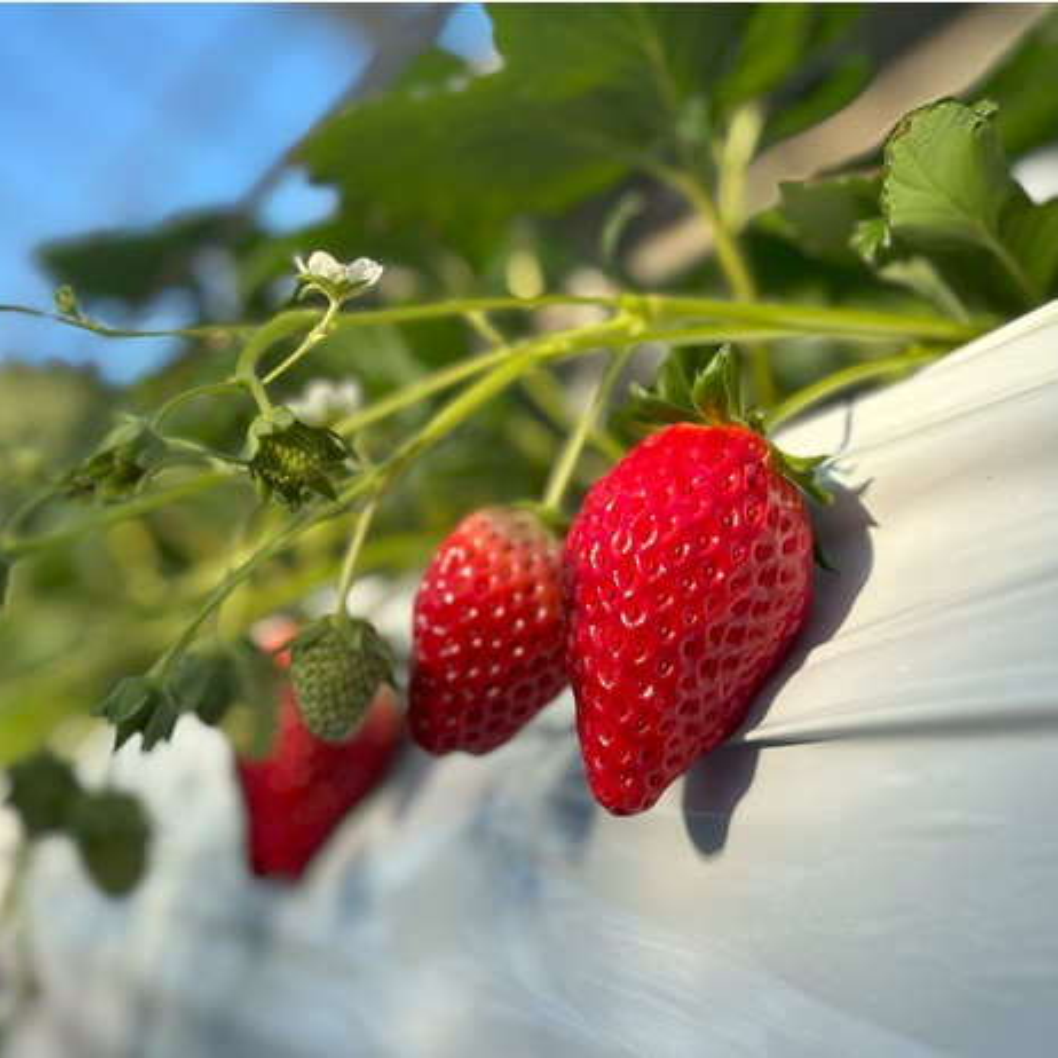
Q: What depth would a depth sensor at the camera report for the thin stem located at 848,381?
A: 323 mm
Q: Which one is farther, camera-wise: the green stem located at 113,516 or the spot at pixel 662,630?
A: the green stem located at 113,516
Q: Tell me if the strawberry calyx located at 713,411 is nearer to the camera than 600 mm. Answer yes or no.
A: yes
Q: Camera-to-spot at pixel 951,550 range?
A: 279 mm
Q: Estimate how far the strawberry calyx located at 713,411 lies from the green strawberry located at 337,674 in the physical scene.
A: 59 mm
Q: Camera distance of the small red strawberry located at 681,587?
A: 287 mm
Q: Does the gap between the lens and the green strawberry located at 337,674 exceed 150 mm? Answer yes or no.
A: yes
